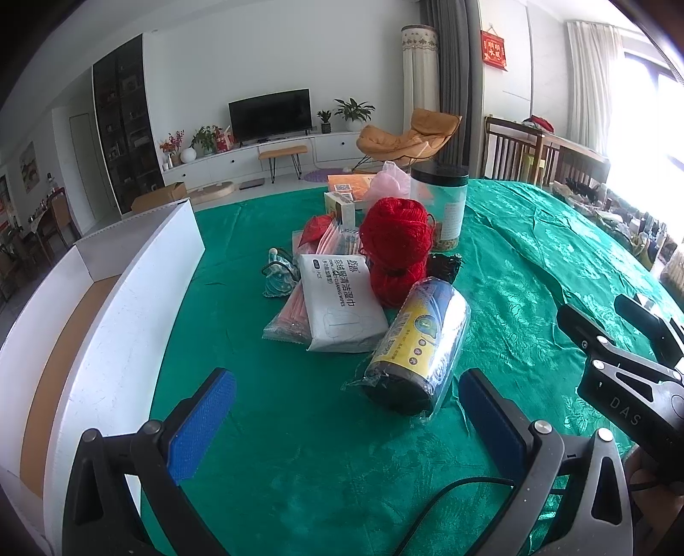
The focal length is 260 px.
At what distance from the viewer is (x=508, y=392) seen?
192 mm

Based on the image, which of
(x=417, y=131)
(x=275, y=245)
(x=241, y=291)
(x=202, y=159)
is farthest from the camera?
(x=202, y=159)

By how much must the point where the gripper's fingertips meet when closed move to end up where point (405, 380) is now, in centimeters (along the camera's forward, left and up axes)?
(2.9, -3.8, -2.0)

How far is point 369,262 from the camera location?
307 millimetres

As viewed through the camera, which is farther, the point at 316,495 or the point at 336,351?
the point at 336,351

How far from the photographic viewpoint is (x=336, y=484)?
0.151 meters

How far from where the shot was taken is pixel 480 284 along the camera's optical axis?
305 millimetres

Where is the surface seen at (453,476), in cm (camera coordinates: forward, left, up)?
(14.6, -7.8, -13.3)

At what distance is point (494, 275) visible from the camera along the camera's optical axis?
319mm

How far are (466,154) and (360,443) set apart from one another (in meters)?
2.808

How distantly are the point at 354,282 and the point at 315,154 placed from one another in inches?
105.19

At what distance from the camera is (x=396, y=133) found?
2.573 m

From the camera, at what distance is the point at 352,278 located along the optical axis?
274 millimetres

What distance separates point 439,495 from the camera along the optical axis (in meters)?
0.137

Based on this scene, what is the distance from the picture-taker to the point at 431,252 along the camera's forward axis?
368mm

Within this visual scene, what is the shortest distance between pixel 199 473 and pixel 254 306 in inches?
7.72

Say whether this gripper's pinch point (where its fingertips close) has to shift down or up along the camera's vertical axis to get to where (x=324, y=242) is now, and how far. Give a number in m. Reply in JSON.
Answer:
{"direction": "up", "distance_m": 0.101}

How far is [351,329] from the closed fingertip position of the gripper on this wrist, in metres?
0.104

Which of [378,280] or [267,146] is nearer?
[378,280]

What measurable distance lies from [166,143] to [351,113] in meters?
2.097

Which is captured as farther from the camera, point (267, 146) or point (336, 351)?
point (267, 146)

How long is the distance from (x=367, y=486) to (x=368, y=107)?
3.102 metres

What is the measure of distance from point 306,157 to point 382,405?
2790mm

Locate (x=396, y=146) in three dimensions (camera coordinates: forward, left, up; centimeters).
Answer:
(177.7, -38.5, 113.1)

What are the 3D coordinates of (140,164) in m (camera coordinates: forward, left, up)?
(2.089, 2.403, 1.520)

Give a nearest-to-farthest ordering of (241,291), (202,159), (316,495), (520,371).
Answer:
(316,495) < (520,371) < (241,291) < (202,159)

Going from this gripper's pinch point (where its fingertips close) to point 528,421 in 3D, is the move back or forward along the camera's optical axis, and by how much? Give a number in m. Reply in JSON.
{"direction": "back", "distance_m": 0.068}
